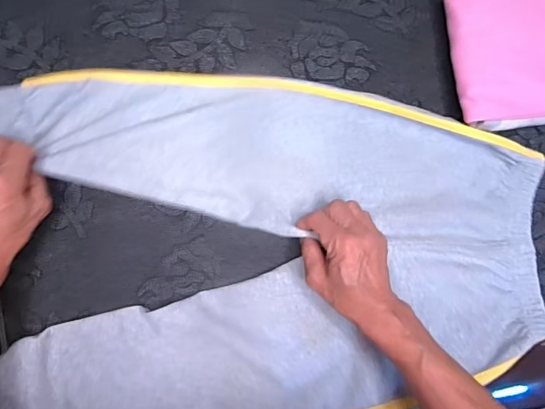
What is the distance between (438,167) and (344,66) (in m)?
0.157

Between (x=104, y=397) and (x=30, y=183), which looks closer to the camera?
(x=30, y=183)

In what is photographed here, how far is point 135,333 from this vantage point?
0.428 metres

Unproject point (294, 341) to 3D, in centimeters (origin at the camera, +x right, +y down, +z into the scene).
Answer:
(2.3, 14.5, 45.6)

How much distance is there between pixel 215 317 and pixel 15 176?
230 mm

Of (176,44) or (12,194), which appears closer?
(12,194)

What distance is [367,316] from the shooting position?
37.5 centimetres

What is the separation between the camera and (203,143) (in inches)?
17.21

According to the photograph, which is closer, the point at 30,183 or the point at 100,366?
the point at 30,183

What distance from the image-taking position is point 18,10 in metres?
0.414

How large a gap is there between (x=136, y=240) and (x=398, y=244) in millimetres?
282

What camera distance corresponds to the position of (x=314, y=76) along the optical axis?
0.465 metres

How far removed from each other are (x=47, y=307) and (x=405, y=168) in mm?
411

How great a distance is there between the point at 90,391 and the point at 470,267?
1.373 ft

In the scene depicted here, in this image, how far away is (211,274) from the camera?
44.9cm

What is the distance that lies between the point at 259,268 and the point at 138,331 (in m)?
0.140

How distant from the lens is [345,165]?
46.5 cm

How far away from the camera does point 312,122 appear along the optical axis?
0.453 meters

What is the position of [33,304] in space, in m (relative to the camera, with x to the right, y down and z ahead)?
(-0.243, 0.101, 0.416)

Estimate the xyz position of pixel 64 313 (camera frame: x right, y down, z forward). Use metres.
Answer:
(-0.214, 0.111, 0.423)

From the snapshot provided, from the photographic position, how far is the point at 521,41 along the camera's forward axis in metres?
0.430
